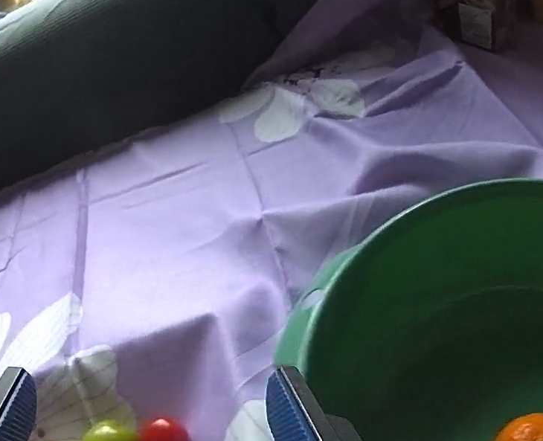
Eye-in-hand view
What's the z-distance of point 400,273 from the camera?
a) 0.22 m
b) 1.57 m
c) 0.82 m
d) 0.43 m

a

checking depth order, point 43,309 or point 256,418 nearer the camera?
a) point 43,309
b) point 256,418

b

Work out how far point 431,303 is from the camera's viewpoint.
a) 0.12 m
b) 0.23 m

b

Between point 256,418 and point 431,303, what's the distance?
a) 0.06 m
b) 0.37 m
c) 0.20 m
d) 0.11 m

d

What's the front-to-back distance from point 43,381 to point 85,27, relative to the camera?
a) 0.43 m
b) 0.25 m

b

